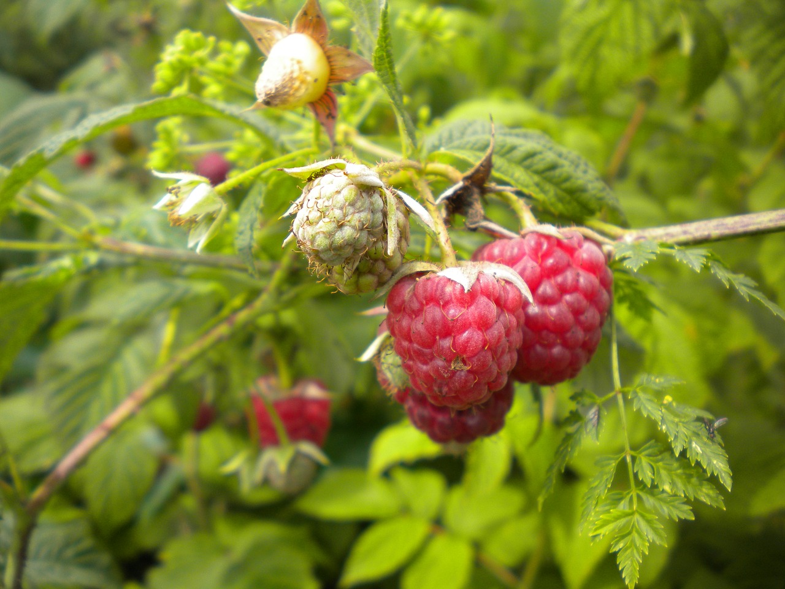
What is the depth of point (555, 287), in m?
0.091
